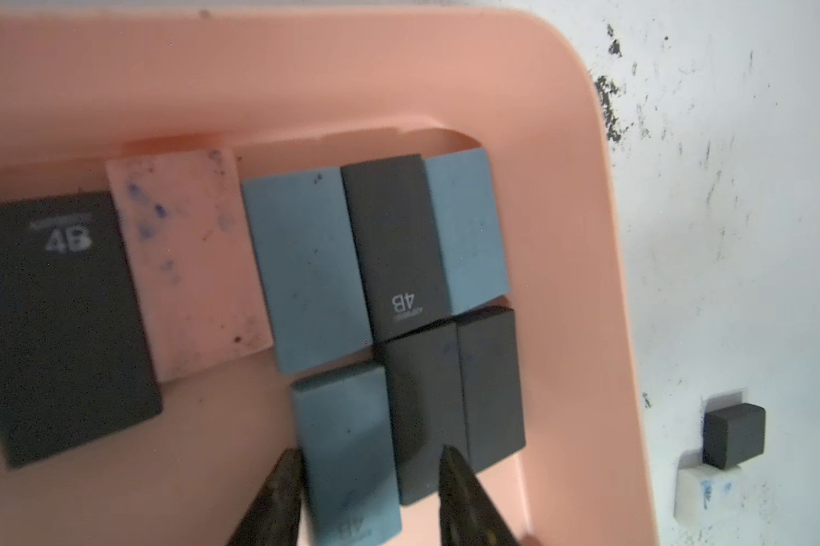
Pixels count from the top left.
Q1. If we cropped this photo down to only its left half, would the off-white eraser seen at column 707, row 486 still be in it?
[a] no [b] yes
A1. a

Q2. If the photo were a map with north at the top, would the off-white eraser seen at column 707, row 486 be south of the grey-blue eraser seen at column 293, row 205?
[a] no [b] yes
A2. b

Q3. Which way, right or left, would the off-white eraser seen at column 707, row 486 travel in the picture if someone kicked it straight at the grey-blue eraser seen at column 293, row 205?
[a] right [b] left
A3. b

